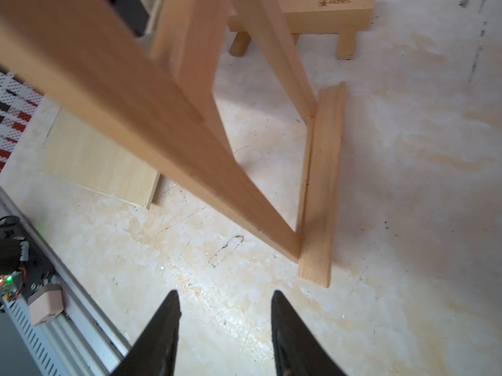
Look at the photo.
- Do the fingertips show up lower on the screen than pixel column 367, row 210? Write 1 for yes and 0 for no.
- 1
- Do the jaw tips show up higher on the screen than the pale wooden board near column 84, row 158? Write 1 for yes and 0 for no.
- 0
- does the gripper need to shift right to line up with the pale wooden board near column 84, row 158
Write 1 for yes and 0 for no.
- 0
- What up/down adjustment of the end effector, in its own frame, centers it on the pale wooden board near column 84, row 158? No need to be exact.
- down by 0.05 m
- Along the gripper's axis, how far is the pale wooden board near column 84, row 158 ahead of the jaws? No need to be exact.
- 0.31 m
